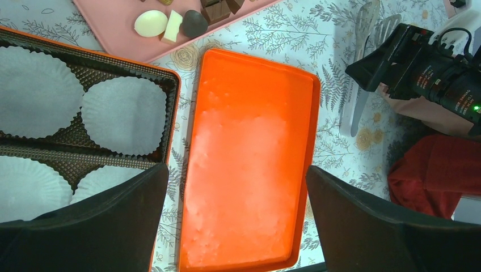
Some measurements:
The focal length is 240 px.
Relative to the gripper, the orange box at (173, 85) is on the left.
To get to the spot where the orange box at (173, 85) is, the flat orange lid at (244, 153) should go, by the camera's axes, 0.085 metres to the left, 0.085 metres up and 0.082 metres back.
